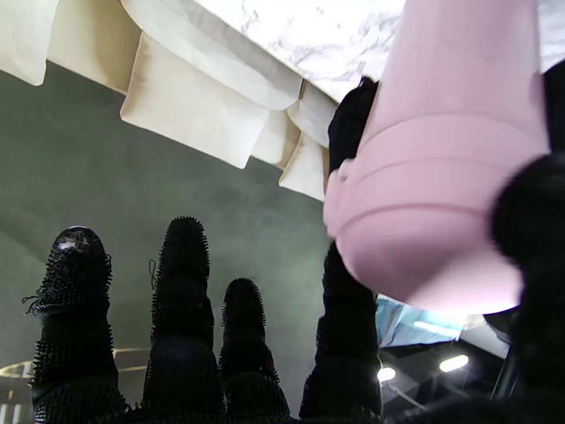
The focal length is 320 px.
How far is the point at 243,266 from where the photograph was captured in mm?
843

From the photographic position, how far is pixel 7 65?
0.383m

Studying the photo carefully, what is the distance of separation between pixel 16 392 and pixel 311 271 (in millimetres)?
836

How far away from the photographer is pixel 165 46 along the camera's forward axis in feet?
1.790

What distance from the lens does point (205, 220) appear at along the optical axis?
0.712 meters

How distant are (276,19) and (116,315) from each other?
1.885 feet

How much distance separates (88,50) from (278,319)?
2.816ft

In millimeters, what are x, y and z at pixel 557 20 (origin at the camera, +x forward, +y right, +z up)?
(321, 250, 175)

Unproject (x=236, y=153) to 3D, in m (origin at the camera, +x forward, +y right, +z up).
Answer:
(0.730, -0.108, 0.133)

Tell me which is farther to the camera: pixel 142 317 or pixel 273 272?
pixel 273 272

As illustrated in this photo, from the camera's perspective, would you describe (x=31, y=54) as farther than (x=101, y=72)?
No

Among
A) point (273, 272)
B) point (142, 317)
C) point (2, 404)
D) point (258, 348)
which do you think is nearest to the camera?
point (258, 348)

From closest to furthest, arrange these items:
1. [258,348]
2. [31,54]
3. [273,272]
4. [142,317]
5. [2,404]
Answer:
1. [258,348]
2. [31,54]
3. [2,404]
4. [142,317]
5. [273,272]

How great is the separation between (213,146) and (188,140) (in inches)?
2.59

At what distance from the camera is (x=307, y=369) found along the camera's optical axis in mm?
1241

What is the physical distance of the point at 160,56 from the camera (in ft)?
1.802

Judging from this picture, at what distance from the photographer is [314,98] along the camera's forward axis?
32.32 inches

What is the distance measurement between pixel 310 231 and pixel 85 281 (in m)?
0.975

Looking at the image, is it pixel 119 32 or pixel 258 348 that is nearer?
pixel 258 348

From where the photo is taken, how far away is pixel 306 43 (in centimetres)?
46.8

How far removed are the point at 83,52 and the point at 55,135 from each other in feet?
0.436

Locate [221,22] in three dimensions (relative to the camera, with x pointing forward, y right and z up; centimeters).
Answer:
(58.5, -11.3, 34.9)

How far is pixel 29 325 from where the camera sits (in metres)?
0.463
